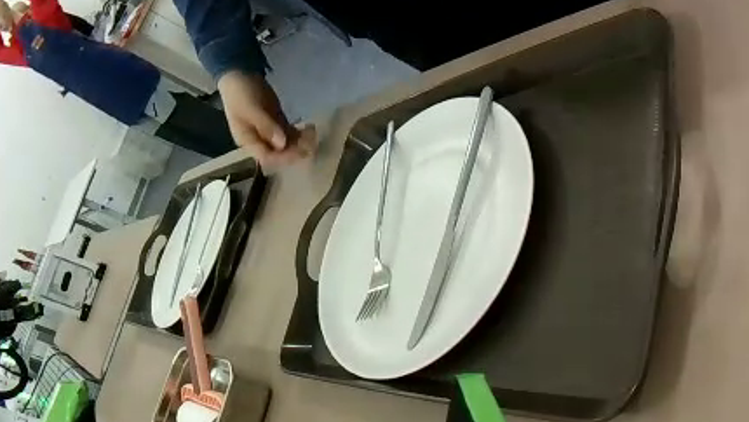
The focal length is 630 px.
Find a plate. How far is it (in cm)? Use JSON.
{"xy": [204, 241], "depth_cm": 98.7}
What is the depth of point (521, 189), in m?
0.452
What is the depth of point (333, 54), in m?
3.246
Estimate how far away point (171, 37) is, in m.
4.231
